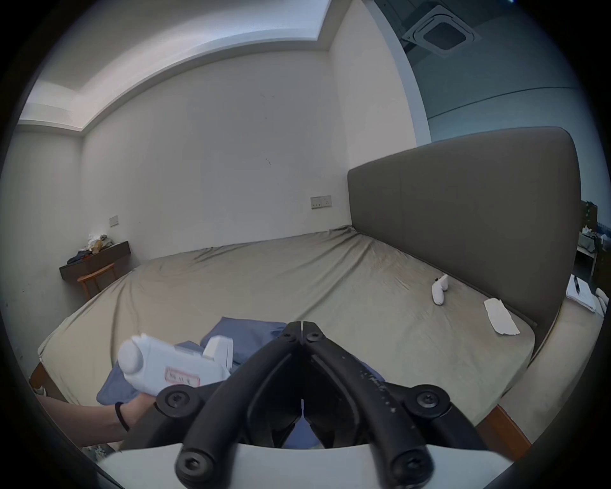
Q1. Please verify whether the lens is less than 190mm from the surface at <383, 373>.
A1. No

Q2. How far is the surface at <312, 122> from me, looking through this camera in mm? Roughly is fine. Number only.
A2. 1301

Q3. which of the surface at <323, 285> and the surface at <204, 180> does the camera see from farther away
A3. surface at <204, 180>

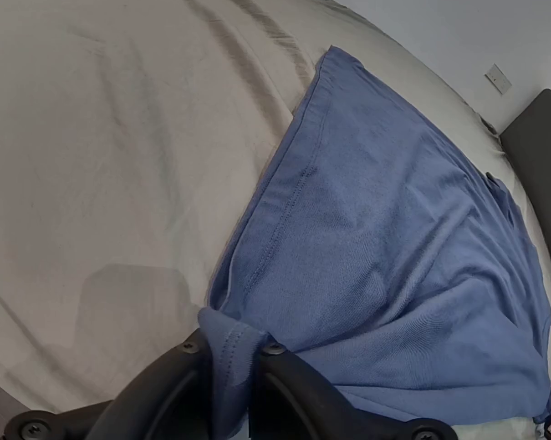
Q4. Please verify whether the lens is less than 300mm from the surface at <239, 94>.
A4. Yes

Q5. How far is the surface at <44, 49> from me, looking through this camera in mm? Roughly is fine. Number only.
A5. 137

Q6. which of the surface at <71, 176> and the surface at <164, 77> does the camera see from farther away
A6. surface at <164, 77>

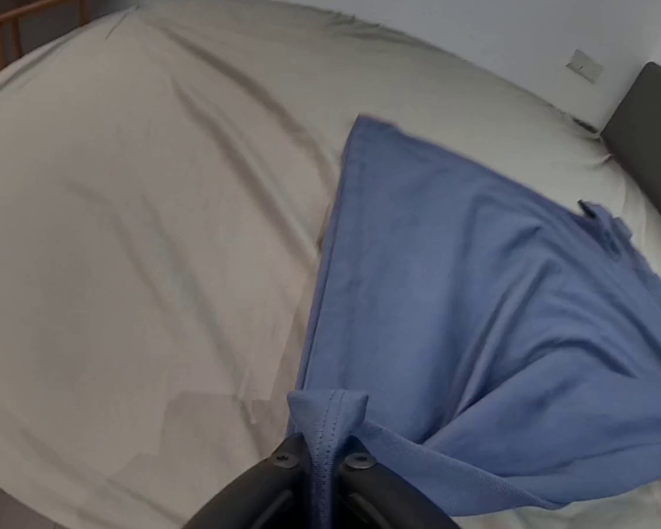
Q7. Please verify whether the lens is less than 450mm from the surface at <113, 353>.
A7. Yes

Q8. How far is the surface at <573, 129> from me, looking through this camera in mm? Roughly is fine. Number only.
A8. 983

Q9. which of the surface at <163, 518> and the surface at <145, 52> does the camera see from farther away
A9. surface at <145, 52>

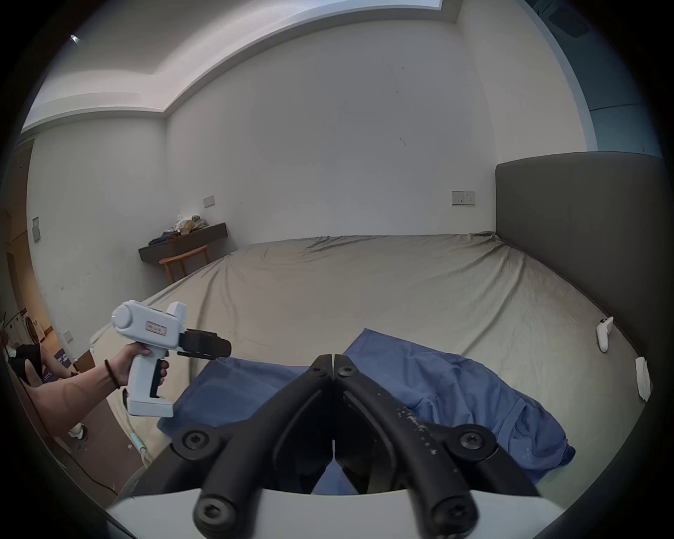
Q10. Please verify whether the lens is less than 100mm from the surface at <480, 384>.
A10. No

Q11. How far is the surface at <417, 162> from me, looking through this camera in mm? Roughly is fine. Number only.
A11. 1126

Q12. which of the surface at <248, 158> and the surface at <282, 376> does the camera see from farther away
A12. surface at <248, 158>

